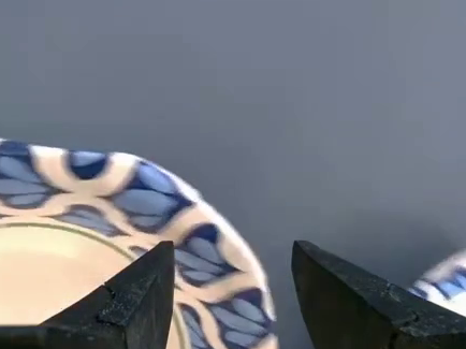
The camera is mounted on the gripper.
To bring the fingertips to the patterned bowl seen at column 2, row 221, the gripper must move 8 cm to the left, 1 cm up and 1 cm forward.
